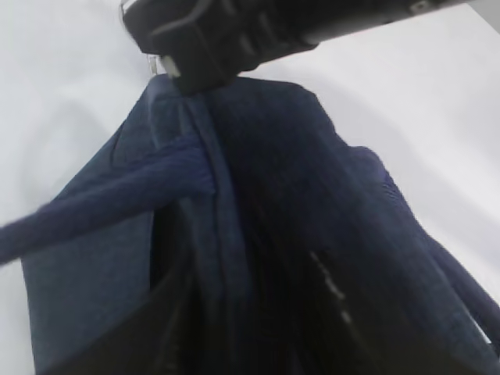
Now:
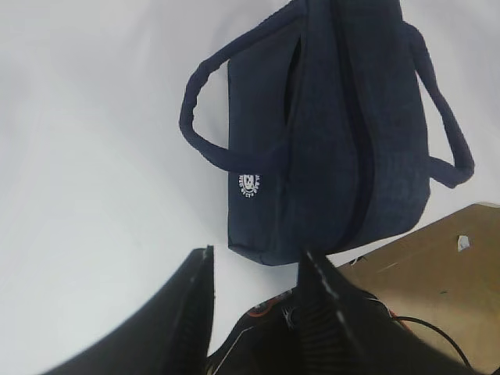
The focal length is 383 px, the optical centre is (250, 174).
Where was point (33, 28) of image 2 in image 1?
out of view
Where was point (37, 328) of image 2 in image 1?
out of view
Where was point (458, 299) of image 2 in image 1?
out of view
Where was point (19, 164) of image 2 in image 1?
out of view
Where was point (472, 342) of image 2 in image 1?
out of view
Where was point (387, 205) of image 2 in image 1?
out of view
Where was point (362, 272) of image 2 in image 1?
out of view
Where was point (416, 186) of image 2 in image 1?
out of view
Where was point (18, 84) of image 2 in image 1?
out of view
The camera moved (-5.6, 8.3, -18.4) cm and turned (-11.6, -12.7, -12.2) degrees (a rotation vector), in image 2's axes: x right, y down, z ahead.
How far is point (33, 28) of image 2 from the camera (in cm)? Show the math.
Same point in image 1: out of view, so can't triangulate
Depth ≈ 43.3 cm
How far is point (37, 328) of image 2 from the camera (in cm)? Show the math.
Same point in image 1: out of view, so can't triangulate
Depth ≈ 38.2 cm
